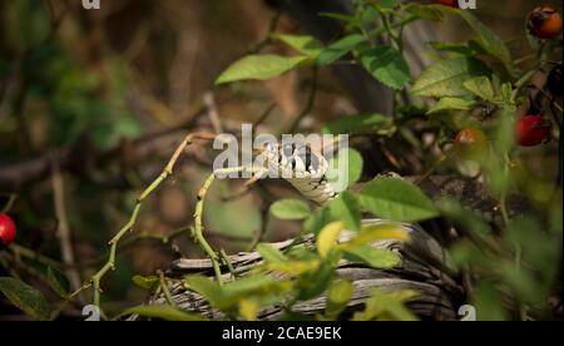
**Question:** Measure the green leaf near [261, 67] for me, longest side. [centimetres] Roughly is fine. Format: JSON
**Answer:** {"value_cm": 5}

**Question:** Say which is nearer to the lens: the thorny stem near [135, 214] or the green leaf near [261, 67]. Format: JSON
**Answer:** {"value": "thorny stem"}

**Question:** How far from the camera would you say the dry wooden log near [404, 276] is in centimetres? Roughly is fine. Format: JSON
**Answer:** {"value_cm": 51}

